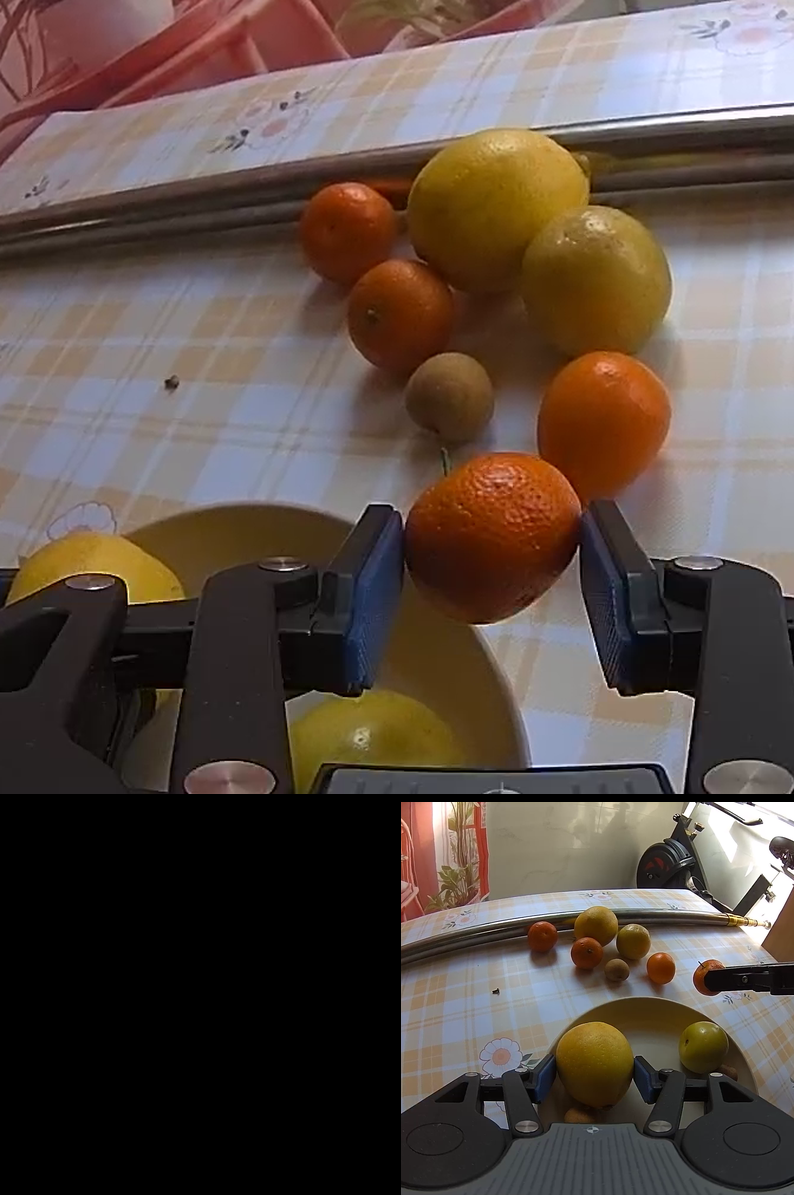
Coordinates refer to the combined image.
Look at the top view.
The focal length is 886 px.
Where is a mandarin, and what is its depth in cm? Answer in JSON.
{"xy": [494, 533], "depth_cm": 13.2}
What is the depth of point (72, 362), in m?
0.388
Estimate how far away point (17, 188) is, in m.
0.581
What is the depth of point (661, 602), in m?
0.100
